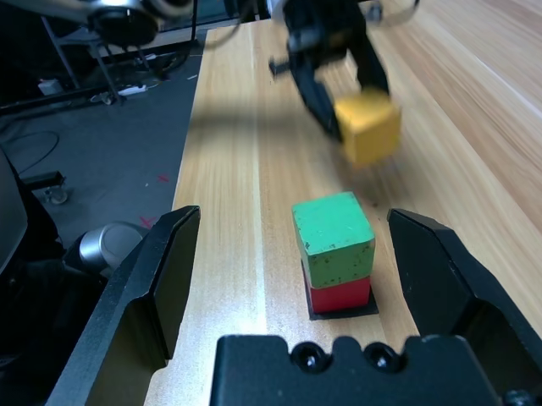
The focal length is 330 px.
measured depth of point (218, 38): 0.703 meters
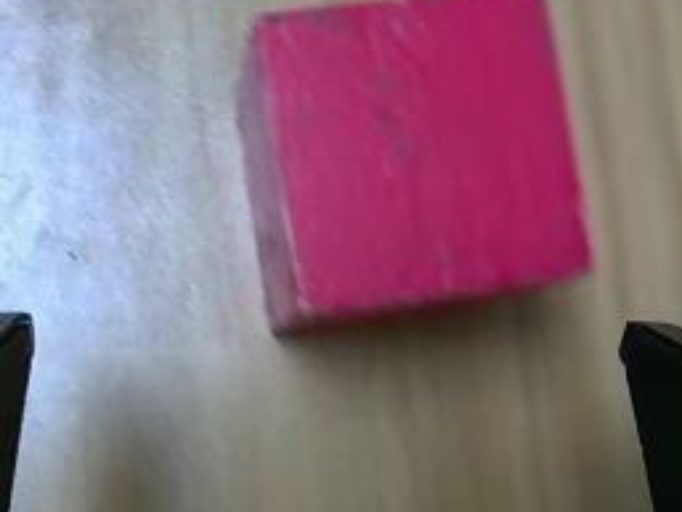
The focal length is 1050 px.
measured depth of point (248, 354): 0.162 meters
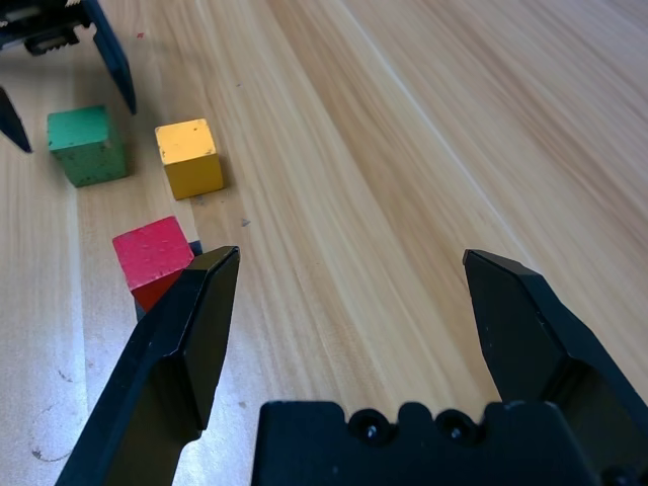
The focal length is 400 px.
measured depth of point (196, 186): 0.304 meters
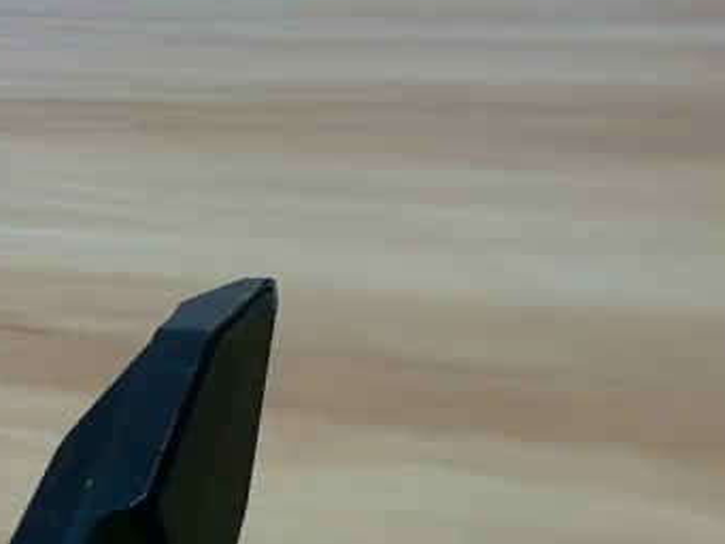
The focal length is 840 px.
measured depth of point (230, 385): 0.108 meters
